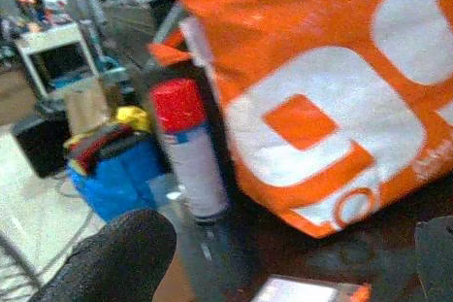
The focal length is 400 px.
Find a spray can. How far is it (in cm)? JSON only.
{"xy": [177, 100], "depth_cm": 46.4}
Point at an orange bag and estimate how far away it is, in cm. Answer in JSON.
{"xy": [339, 69], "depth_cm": 38.3}
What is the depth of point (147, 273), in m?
0.086
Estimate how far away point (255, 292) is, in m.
0.431
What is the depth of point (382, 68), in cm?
39.2
